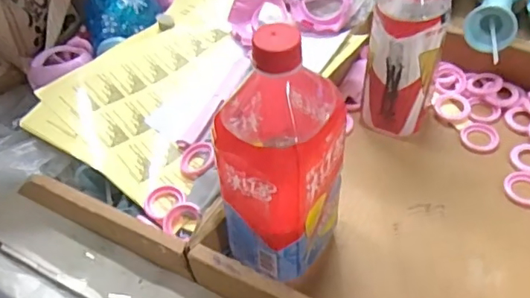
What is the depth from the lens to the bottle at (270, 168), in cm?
39.1
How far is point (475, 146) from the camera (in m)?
0.537
